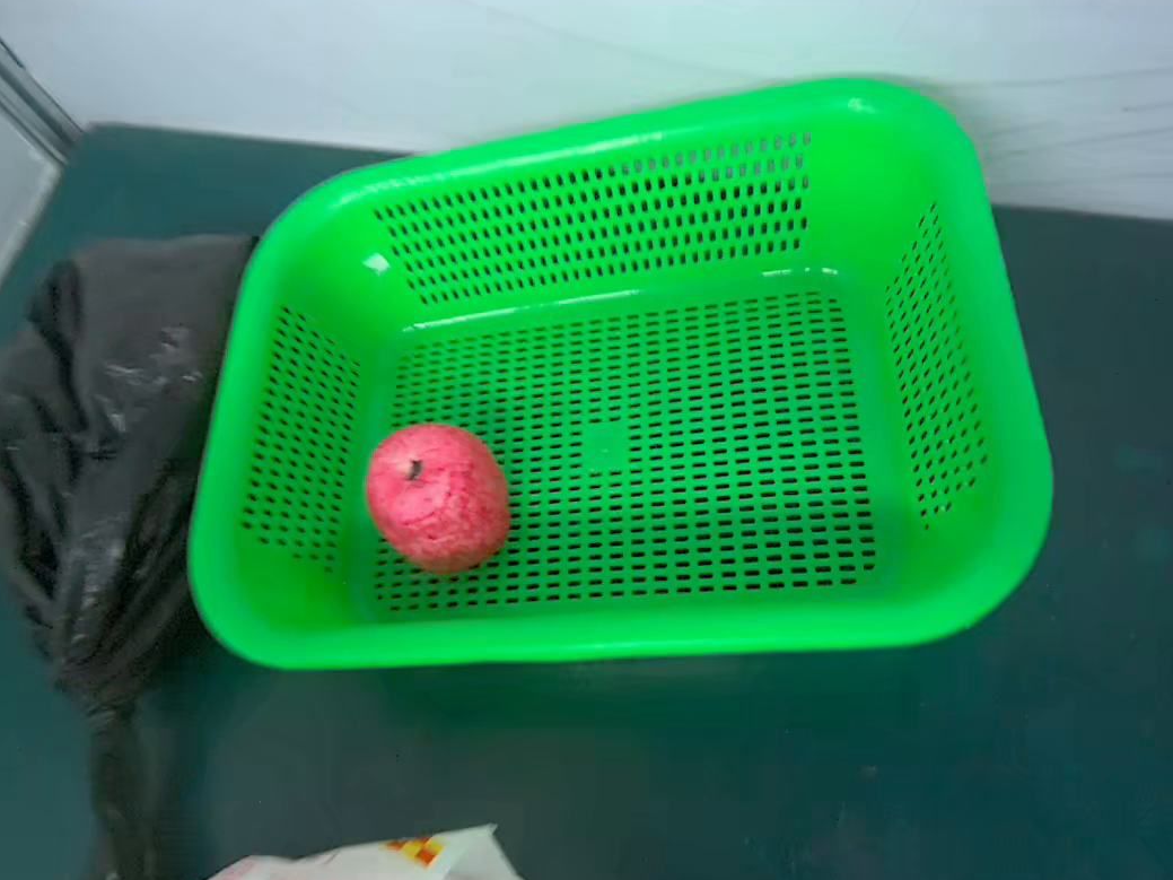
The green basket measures 37.4 centimetres across.
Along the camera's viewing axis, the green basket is 46.6 centimetres out.
